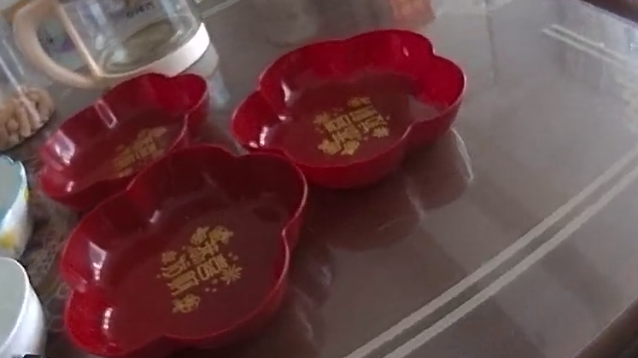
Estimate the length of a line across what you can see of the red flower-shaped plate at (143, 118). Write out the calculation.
True span ≈ 18.1 cm
Opposite edges: (42, 190), (203, 79)
Span in pixels = √((203 - 42)² + (190 - 79)²) = 196 px
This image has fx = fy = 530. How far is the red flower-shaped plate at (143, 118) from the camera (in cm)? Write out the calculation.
Depth = focal length × true span / span in pixels = 530 × 18.1 / 196 = 48.9 cm
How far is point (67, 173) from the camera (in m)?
0.492
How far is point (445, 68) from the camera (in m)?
0.371
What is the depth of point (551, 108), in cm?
34.4
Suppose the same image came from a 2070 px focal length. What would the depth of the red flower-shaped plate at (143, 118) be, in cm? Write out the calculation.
Depth = focal length × true span / span in pixels = 2070 × 18.1 / 196 = 191.2 cm
